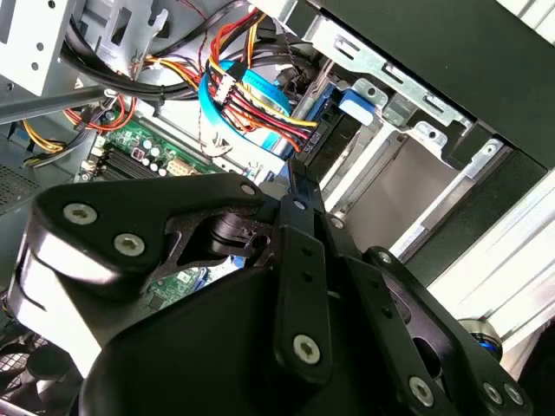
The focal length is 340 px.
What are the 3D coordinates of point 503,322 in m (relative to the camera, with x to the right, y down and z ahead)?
(0.261, 0.134, 0.389)

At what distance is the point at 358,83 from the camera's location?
15.6 centimetres

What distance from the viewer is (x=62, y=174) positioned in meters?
0.35

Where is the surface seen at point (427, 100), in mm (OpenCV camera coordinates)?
(66, -46, 148)

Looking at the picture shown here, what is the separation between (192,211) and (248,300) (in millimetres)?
29

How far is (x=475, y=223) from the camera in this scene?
162mm

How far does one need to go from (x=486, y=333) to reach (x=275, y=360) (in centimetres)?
40.5

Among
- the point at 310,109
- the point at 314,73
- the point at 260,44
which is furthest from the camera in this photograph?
the point at 314,73

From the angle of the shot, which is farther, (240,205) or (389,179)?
(389,179)

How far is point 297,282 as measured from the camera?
0.260ft

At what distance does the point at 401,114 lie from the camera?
166 mm

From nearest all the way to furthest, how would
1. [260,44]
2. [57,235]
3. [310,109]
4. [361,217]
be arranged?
[57,235] < [310,109] < [260,44] < [361,217]

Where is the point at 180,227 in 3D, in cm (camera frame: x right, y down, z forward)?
(-2.6, 0.6, 9.3)

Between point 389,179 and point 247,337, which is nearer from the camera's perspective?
point 247,337

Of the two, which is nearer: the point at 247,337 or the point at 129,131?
the point at 247,337

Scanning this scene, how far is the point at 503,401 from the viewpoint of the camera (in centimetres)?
7.8

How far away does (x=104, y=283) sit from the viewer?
0.07 meters

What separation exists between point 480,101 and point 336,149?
66 mm

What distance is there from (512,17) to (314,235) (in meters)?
0.11

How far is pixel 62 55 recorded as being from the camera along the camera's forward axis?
0.20 metres

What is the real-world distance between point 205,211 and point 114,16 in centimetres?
22.5

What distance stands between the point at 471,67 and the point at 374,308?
0.11m

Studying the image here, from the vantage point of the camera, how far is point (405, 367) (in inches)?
2.76
